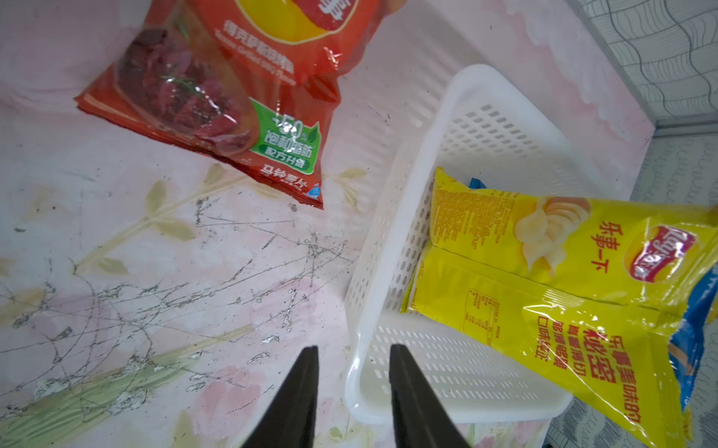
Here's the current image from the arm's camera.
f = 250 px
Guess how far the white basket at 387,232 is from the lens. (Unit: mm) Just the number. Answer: 175
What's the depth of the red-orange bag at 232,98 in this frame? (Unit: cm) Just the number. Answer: 15.7
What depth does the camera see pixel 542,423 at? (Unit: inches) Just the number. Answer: 20.9
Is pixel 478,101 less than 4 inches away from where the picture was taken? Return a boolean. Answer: false
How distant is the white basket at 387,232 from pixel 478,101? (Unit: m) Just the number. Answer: 0.126
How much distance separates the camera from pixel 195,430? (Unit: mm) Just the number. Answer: 241
